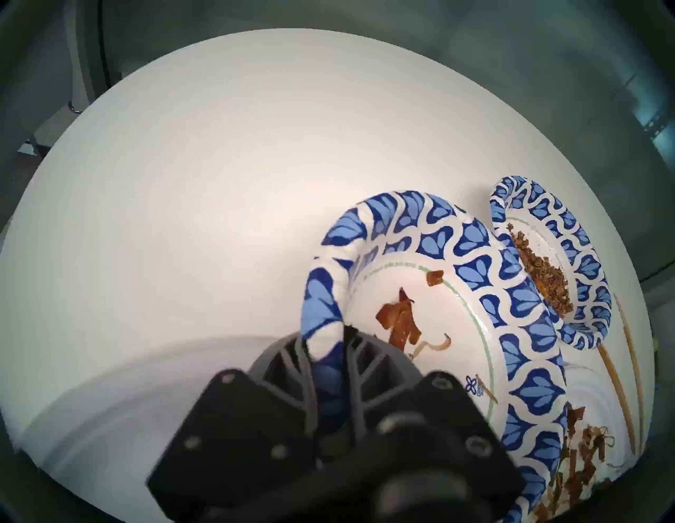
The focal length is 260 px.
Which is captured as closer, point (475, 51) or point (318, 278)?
point (318, 278)

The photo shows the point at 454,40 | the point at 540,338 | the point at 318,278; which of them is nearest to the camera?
the point at 318,278

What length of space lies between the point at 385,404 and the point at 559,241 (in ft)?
1.073

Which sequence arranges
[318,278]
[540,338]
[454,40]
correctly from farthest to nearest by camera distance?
[454,40]
[540,338]
[318,278]

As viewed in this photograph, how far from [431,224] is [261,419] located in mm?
144

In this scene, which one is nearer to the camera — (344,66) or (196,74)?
(196,74)

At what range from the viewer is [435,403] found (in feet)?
0.216

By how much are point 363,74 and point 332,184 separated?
0.224 metres

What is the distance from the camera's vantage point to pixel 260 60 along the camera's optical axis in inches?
10.98

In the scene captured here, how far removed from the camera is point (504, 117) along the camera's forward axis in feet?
1.361

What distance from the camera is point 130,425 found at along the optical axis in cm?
10.3

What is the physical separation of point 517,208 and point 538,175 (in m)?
0.138

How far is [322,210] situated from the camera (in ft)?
0.651

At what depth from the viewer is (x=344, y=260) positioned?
106mm

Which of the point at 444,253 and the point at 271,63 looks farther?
the point at 271,63

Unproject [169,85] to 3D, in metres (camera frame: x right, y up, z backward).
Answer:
(-0.168, 0.176, -0.221)

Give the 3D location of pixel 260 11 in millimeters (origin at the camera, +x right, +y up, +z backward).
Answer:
(-175, 572, -486)

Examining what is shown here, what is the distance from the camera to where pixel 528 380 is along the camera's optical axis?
0.484 ft

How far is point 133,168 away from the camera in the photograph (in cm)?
17.0

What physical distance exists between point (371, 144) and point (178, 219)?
19.1cm

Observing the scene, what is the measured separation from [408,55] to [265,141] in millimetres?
385

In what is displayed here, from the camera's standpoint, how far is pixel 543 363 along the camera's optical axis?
0.472 feet

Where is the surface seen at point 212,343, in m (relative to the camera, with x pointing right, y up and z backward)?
(-0.068, -0.046, -0.136)
